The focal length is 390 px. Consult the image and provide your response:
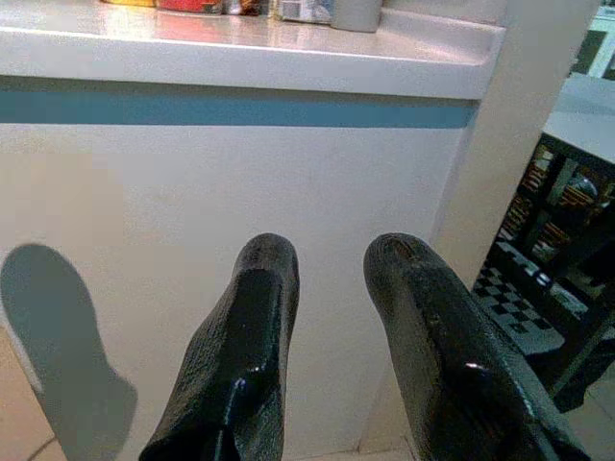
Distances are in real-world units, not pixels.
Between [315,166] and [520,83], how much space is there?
0.792 feet

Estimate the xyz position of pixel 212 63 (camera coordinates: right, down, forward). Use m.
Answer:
(-0.082, -0.142, 0.342)

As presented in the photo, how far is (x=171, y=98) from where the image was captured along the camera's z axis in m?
0.365

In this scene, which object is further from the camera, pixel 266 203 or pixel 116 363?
pixel 116 363

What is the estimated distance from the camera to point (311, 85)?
37.2 cm

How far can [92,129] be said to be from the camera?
0.366 m

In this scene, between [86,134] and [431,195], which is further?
[431,195]

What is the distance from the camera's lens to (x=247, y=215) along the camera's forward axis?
0.455 metres

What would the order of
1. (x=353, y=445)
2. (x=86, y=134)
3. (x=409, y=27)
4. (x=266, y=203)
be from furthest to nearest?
1. (x=353, y=445)
2. (x=409, y=27)
3. (x=266, y=203)
4. (x=86, y=134)

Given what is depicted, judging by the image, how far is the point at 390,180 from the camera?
472 mm

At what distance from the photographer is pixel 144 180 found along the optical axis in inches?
15.95

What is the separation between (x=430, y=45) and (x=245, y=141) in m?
0.270

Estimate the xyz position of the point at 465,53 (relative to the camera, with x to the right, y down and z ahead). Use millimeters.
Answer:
(175, -187, 422)

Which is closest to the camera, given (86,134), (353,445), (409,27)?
(86,134)

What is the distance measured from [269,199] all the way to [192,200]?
0.086 m

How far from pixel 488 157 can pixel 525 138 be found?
0.157ft

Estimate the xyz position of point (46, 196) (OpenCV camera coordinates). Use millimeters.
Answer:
(-262, -28, 394)

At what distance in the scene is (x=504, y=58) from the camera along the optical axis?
40.2cm

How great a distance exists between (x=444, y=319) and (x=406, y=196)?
1.448 ft

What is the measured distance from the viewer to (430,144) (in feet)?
1.497

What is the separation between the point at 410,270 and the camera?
8.0 cm

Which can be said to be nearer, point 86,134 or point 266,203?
point 86,134

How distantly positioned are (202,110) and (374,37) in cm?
29.4
